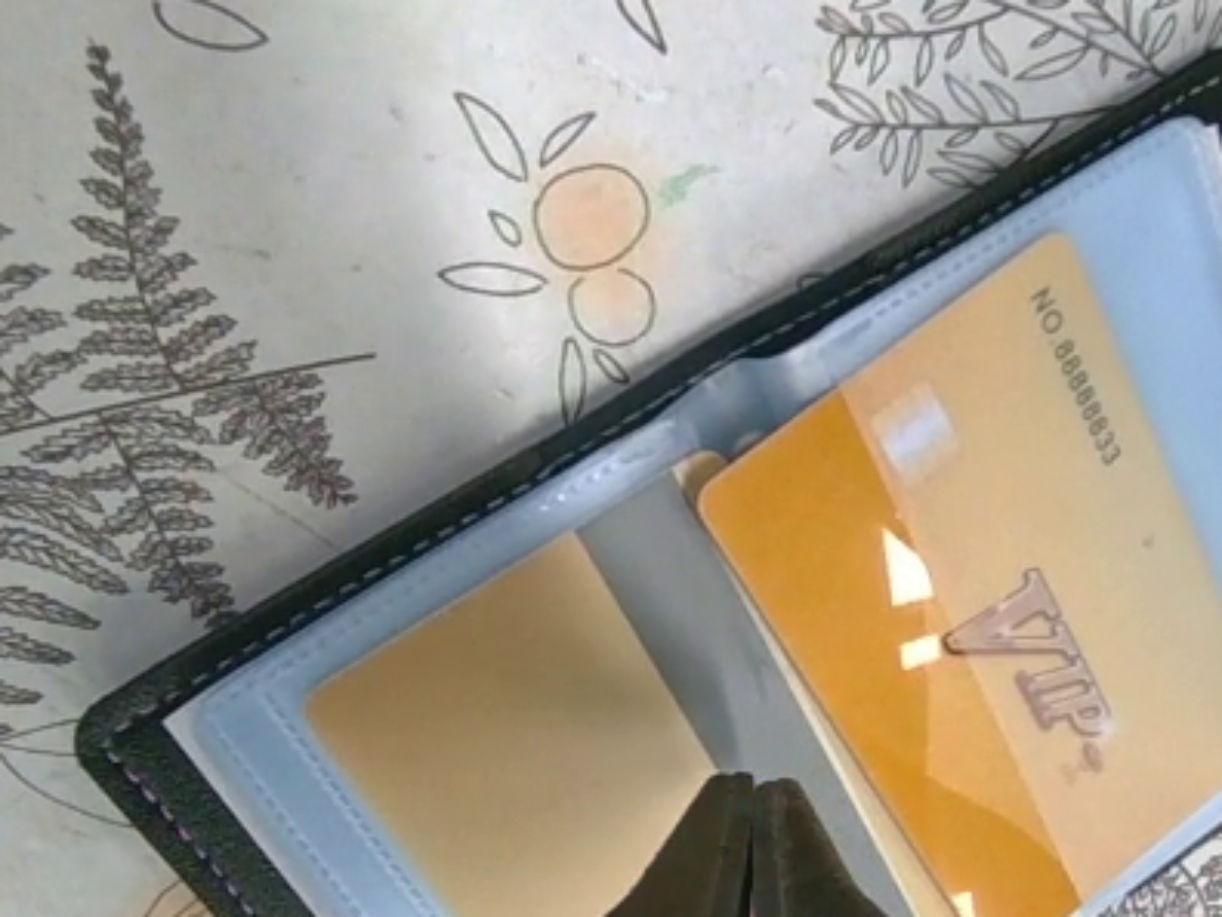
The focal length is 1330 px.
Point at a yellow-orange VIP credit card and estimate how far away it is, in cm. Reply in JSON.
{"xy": [955, 529], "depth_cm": 15.8}
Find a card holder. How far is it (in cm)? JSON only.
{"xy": [273, 807], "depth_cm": 14.4}
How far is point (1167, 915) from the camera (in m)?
0.21
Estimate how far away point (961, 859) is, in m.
0.17
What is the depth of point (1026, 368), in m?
0.15
